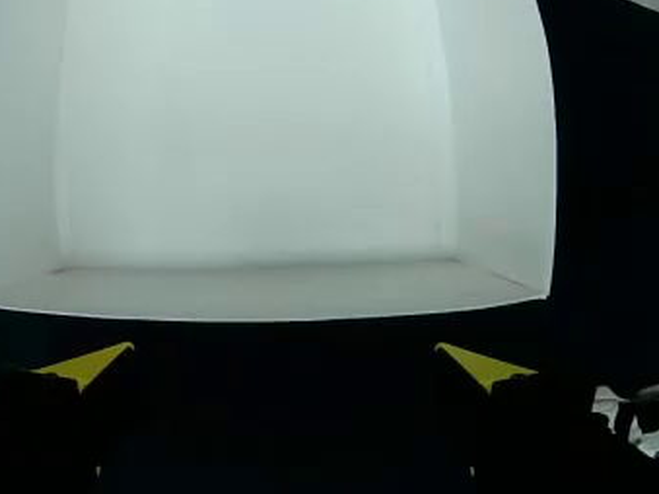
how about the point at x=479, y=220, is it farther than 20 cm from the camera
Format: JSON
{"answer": true}
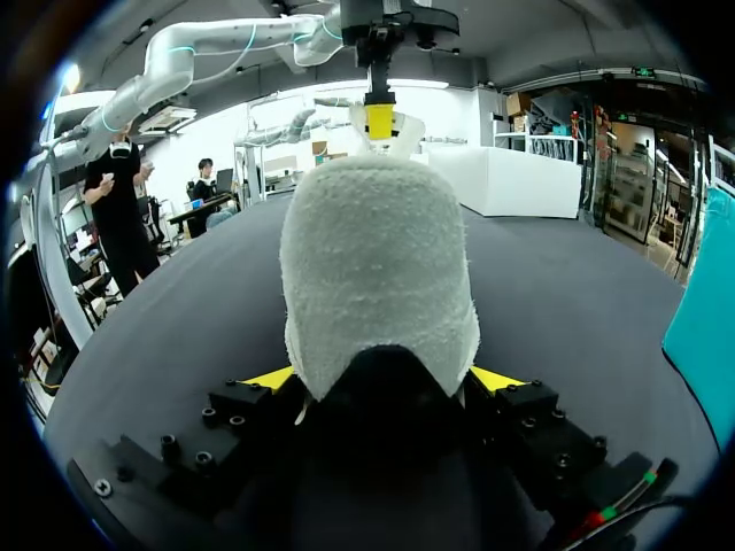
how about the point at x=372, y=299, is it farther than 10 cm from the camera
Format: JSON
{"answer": false}
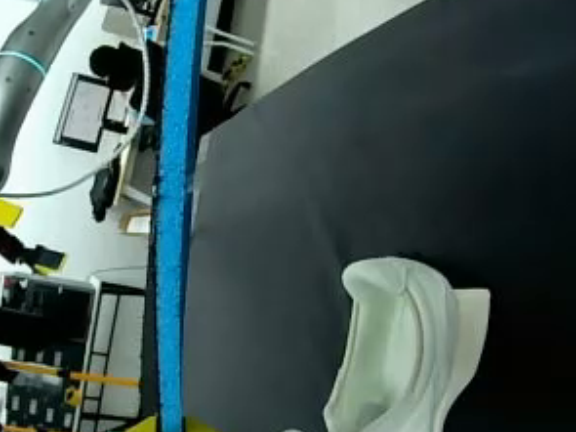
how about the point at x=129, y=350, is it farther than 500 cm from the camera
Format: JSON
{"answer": false}
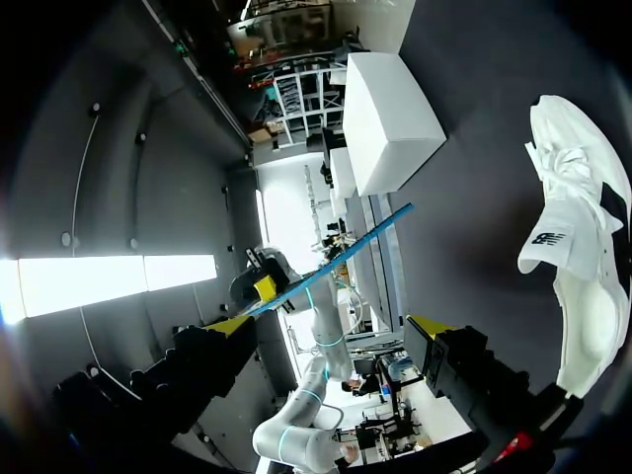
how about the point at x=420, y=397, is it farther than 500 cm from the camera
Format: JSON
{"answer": false}
